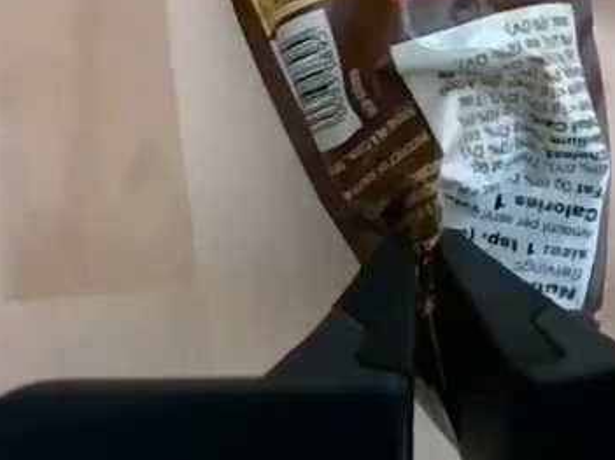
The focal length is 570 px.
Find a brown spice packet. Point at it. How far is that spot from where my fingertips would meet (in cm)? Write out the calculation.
Where the fingertips would meet: pixel (416, 259), depth ≈ 10.9 cm
Brown spice packet: pixel (412, 39), depth ≈ 9.9 cm
Forward = object depth - fingertip depth = 9.9 - 10.9 = -1.0 cm
Right of the fingertips ≈ -0.2 cm
Down from the fingertips ≈ -4.0 cm
Distance = sqrt(forward^2 + right^2 + down^2) = sqrt((-1.0)^2 + (-0.2)^2 + (-4.0)^2) = 4.1 cm
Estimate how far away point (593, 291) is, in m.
0.110
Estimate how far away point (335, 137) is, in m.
0.106
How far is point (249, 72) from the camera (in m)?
0.143
